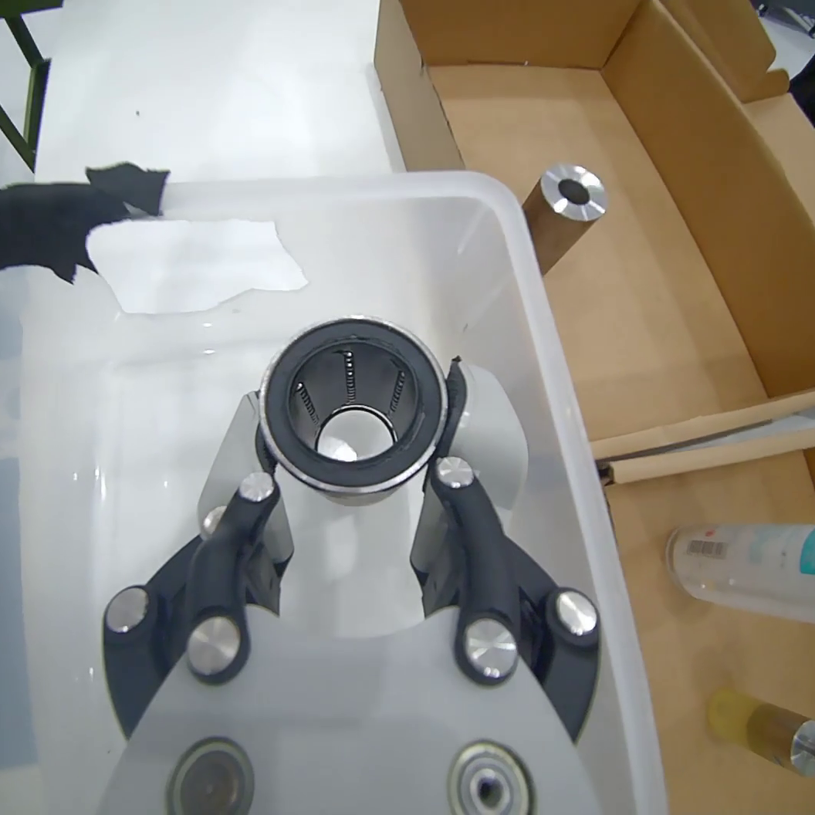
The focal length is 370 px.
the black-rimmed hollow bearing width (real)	5.1 centimetres
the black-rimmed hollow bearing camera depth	11.1 centimetres
